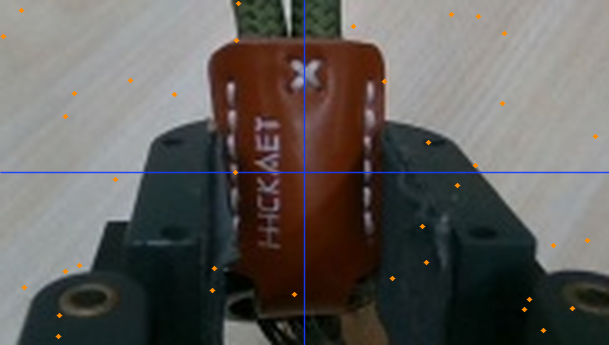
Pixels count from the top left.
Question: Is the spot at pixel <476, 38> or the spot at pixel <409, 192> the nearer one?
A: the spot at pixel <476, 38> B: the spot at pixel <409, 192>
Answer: B: the spot at pixel <409, 192>

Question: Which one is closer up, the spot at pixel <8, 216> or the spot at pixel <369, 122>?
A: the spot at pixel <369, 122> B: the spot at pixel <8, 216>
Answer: A: the spot at pixel <369, 122>

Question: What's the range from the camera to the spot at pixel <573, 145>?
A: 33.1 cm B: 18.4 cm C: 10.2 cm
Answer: B: 18.4 cm

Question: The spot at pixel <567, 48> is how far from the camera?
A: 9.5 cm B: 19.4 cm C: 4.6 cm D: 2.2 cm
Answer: B: 19.4 cm

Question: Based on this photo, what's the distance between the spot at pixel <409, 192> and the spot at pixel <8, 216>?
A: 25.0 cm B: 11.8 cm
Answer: B: 11.8 cm

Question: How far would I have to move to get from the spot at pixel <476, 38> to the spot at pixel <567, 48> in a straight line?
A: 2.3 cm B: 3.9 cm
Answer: A: 2.3 cm

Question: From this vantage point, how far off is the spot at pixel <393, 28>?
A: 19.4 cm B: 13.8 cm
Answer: A: 19.4 cm

